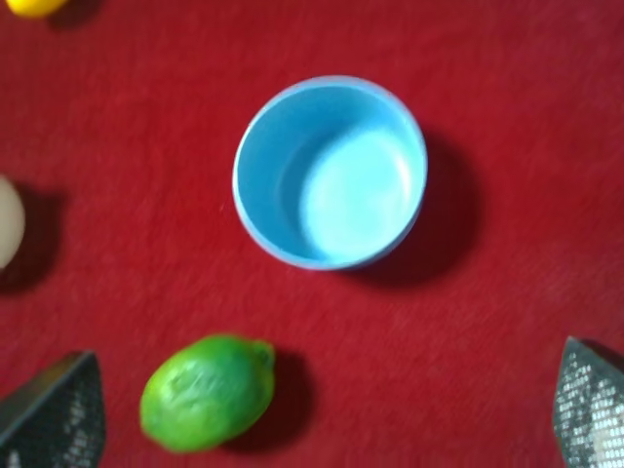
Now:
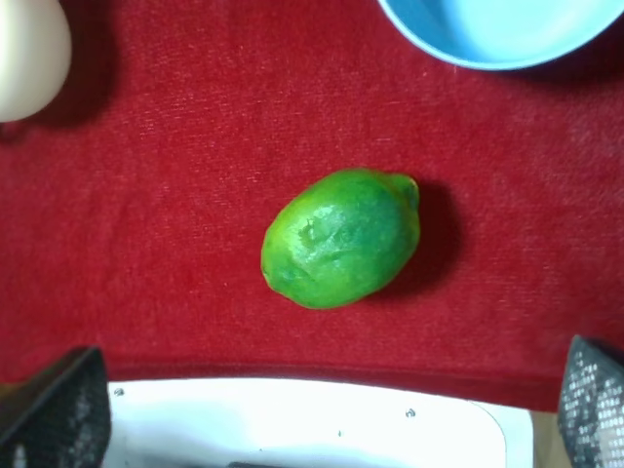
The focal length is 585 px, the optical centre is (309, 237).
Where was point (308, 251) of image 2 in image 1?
[173, 397]
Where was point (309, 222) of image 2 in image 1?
[178, 374]
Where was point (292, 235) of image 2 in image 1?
[163, 384]
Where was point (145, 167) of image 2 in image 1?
[65, 331]
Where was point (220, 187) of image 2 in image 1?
[124, 351]
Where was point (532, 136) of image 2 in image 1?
[366, 320]
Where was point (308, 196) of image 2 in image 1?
[182, 353]
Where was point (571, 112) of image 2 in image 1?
[393, 304]
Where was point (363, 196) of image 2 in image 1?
[222, 354]
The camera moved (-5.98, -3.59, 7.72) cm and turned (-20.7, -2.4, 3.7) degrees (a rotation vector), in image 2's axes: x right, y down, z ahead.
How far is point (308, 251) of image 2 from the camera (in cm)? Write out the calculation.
Match in image 1: (173, 397)
Lens distortion: small
Corrected for the turn = (173, 397) rotated by (20.7, 2.4, -3.7) degrees = (206, 189)
Parallax in x = 206 - 308 = -102 px
Pixels from centre = 206 - 309 = -103 px
Depth = (focal length * move right - pixels from centre * move ahead) / parallax = (585 * (-5.98) - (-103) * 7.72) / (-102) = (-3498.3 - (-795.16)) / (-102) = -2703.14 / (-102) = 26.5 cm
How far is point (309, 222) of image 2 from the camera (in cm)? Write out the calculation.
Match in image 1: (178, 374)
Lens distortion: small
Corrected for the turn = (178, 374) rotated by (20.7, 2.4, -3.7) degrees = (208, 167)
Parallax in x = 208 - 309 = -101 px
Pixels from centre = 208 - 309 = -101 px
Depth = (focal length * move right - pixels from centre * move ahead) / parallax = (585 * (-5.98) - (-101) * 7.72) / (-101) = (-3498.3 - (-779.72)) / (-101) = -2718.58 / (-101) = 26.9 cm
